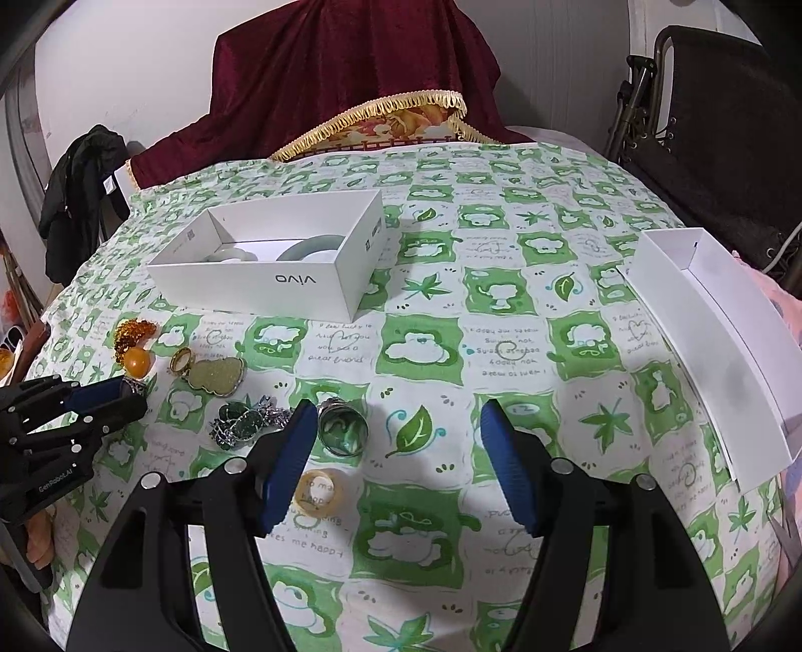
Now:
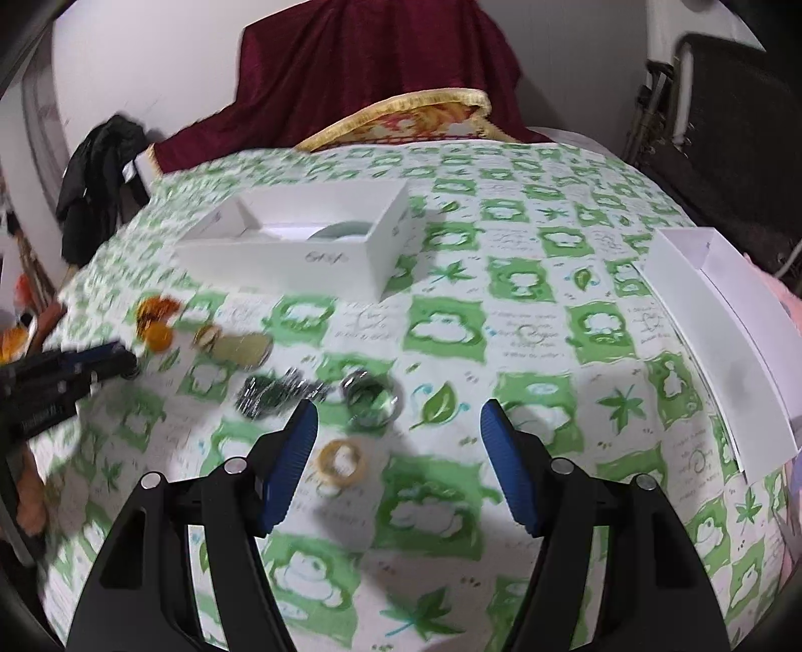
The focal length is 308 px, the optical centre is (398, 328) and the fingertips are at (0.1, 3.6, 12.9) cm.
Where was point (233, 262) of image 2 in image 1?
[206, 282]
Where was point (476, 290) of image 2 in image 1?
[453, 305]
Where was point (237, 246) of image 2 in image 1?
[209, 266]
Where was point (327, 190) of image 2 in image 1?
[299, 203]
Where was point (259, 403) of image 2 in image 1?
[234, 433]
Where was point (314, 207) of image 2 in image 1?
[287, 221]
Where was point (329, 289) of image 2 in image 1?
[301, 309]
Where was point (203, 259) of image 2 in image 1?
[177, 280]
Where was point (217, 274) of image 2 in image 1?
[191, 295]
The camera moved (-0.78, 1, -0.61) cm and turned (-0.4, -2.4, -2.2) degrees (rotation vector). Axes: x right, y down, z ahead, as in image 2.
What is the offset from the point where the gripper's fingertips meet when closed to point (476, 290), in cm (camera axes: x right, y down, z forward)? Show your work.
Same point in image 1: (453, 305)
Lens distortion: small
Without the rotation = (453, 305) rotated by (0.4, 2.4, 2.2) degrees = (467, 305)
Parallax in y = 305 − 290 = 15 px
Pixels from centre = 305 − 328 = -23 px
Depth = (focal length × move down − pixels from centre × move ahead) ÷ parallax = (308 × 1 − (-23) × (-0.61)) ÷ 15 = (308 − 14.03) ÷ 15 = 293.97 ÷ 15 = 19.6 cm
Right of the camera = (x − centre x) × depth ÷ focal length = (476 − 398) × 19.6 ÷ 308 = 5.0 cm
Down from the camera = (y − centre y) × depth ÷ focal length = (290 − 328) × 19.6 ÷ 308 = -2.4 cm
From the fingertips = (right, down, depth) − fingertips = (5.0, -2.4, 19.6) − (0.1, 3.6, 12.9) = (4.9, -6.0, 6.7) cm
Would closing now pinch that exact spot? no
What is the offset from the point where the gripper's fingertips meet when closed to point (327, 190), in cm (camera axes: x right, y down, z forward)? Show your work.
Same point in image 1: (299, 203)
Lens distortion: small
Without the rotation = (299, 203) rotated by (0.4, 2.4, 2.2) degrees = (318, 199)
Parallax in x = 318 − 327 = -9 px, too small to triangulate
Estimated depth ≈ 23.9 cm
Right of the camera ≈ -6.1 cm
Down from the camera ≈ -11.7 cm
From the fingertips = (right, down, depth) − fingertips = (-6.1, -11.7, 23.9) − (0.1, 3.6, 12.9) = (-6.2, -15.3, 11.0) cm
Would closing now pinch that exact spot? no
